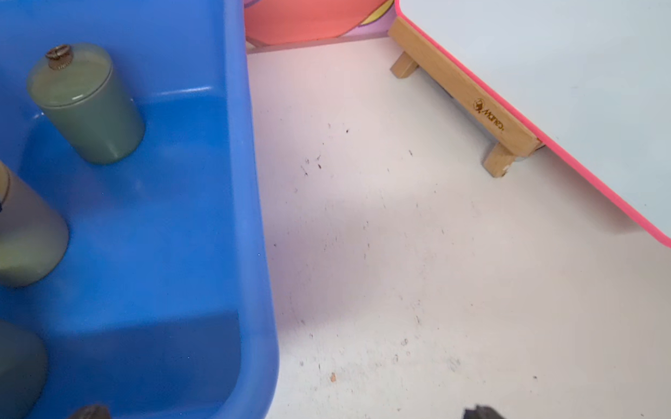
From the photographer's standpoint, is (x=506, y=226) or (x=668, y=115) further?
(x=506, y=226)

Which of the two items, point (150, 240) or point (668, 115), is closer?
point (668, 115)

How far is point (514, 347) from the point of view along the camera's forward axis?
11.95 inches

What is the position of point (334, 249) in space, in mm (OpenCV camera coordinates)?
(-4, 35, 339)

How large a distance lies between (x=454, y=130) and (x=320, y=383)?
284mm

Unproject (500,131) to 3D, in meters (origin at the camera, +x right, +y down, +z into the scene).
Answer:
(0.147, -0.066, 0.354)

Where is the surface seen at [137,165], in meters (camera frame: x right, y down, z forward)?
(-0.219, -0.045, 0.379)

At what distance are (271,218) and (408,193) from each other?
13.8cm

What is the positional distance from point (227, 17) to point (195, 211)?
168 millimetres

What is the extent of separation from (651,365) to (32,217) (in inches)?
19.87

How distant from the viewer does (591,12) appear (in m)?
0.31

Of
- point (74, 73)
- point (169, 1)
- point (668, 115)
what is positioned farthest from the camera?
point (169, 1)

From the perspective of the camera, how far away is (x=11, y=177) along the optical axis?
266 millimetres

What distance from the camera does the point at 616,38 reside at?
305mm

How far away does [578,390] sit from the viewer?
0.29m

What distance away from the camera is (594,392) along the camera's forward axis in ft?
0.95

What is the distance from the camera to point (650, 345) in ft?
1.02

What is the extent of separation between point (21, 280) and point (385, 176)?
35.3 centimetres

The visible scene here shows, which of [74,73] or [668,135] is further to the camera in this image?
[74,73]

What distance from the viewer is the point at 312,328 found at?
302 millimetres

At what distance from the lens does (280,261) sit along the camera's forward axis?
0.33 meters

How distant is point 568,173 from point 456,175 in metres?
0.11

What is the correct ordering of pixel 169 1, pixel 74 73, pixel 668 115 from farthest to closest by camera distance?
1. pixel 169 1
2. pixel 74 73
3. pixel 668 115
